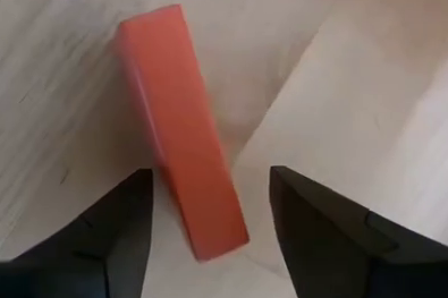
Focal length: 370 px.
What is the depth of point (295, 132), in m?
0.119
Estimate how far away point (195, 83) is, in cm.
8.6
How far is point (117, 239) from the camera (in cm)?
7.4
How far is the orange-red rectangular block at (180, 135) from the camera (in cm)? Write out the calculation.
Physical size ≈ 6.0 cm
Endpoints: (145, 13), (216, 256)
Apparent size = √((216 − 145)² + (256 − 13)²) = 253 px
Distance from the camera = focal length × physical size / apparent size = 370 × 6.0 / 253 = 8.8 cm
